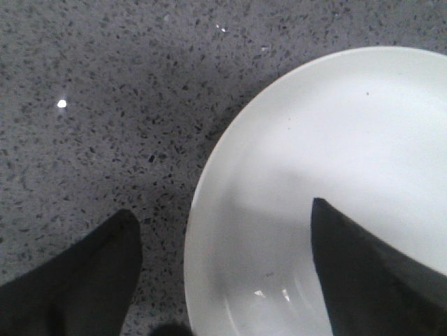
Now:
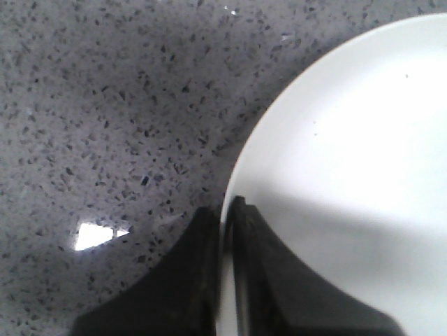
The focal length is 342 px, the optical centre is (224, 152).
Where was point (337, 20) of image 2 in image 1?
[305, 36]
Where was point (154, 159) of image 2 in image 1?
[159, 142]
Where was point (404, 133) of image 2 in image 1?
[360, 124]
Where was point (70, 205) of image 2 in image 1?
[92, 176]
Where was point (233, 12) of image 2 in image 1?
[223, 30]
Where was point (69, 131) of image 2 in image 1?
[93, 119]
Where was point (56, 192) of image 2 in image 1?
[81, 166]
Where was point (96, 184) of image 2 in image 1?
[112, 160]
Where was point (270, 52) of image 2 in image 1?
[252, 60]
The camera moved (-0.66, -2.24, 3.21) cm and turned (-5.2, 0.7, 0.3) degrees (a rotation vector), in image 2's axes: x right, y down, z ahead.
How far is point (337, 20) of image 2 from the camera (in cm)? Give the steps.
Match in image 1: (305, 36)
Lens distortion: small
Corrected for the turn = (305, 36) rotated by (5.2, -0.7, -0.3) degrees = (303, 0)
Disparity in x = 303 - 337 = -34 px
Pixels from centre = 303 - 224 = 79 px
Depth = (focal length * move right - pixels from centre * move ahead) / disparity = (342 * (-0.66) - 79 * 3.21) / (-34) = (-225.72 - 253.59) / (-34) = -479.31 / (-34) = 14.1 cm
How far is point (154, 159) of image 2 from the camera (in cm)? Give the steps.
Match in image 1: (159, 142)
Lens distortion: small
Corrected for the turn = (159, 142) rotated by (5.2, -0.7, -0.3) degrees = (154, 111)
Disparity in y = 111 - 159 = -48 px
Pixels from centre = 111 - 152 = -41 px
Depth = (focal length * move down - pixels from centre * move ahead) / disparity = (342 * (-2.24) - (-41) * 3.21) / (-48) = (-766.08 - (-131.61)) / (-48) = -634.47 / (-48) = 13.2 cm
